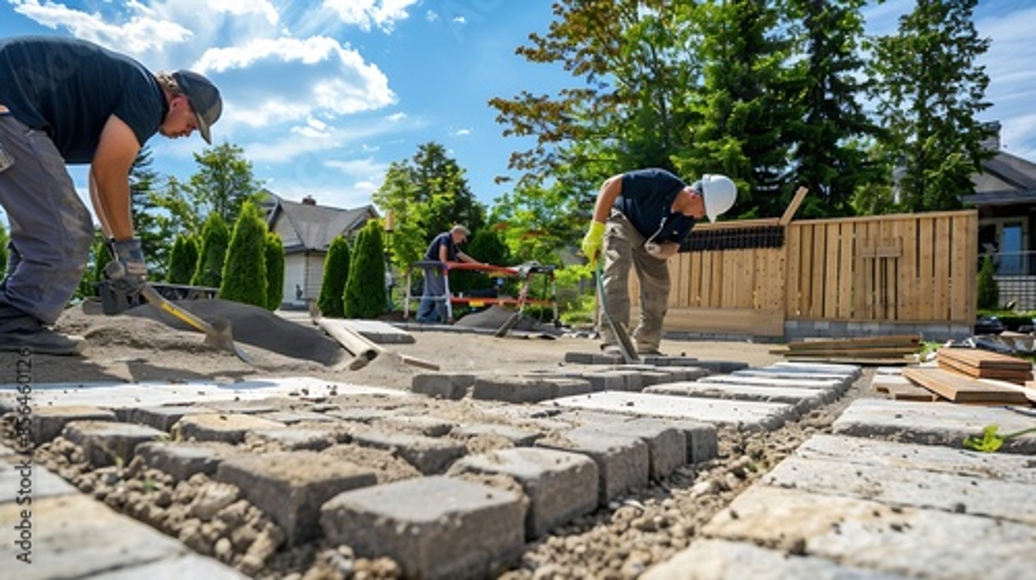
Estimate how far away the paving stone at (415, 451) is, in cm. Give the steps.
Opposite edges: (349, 436), (467, 452)
Real size ≈ 24.2 cm
Size in pixels = sqrt((467 - 349)^2 + (452 - 436)^2) = 119 px
Focal length ≈ 650 px
Depth = focal length * real size / size in pixels = 650 * 24.2 / 119 = 132.2 cm
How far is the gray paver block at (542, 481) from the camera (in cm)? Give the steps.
Opposite edges: (448, 472), (599, 472)
Real size ≈ 27.8 cm
Size in pixels = 599 - 448 = 151 px
Depth = focal length * real size / size in pixels = 650 * 27.8 / 151 = 119.7 cm
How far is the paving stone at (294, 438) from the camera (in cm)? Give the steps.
Opposite edges: (241, 443), (337, 441)
Real size ≈ 20.7 cm
Size in pixels = sqrt((337 - 241)^2 + (443 - 441)^2) = 96 px
Depth = focal length * real size / size in pixels = 650 * 20.7 / 96 = 140.2 cm
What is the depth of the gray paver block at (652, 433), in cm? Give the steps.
Opposite edges: (596, 422), (665, 476)
Real size ≈ 21.4 cm
Size in pixels = sqrt((665 - 596)^2 + (476 - 422)^2) = 88 px
Depth = focal length * real size / size in pixels = 650 * 21.4 / 88 = 158.1 cm
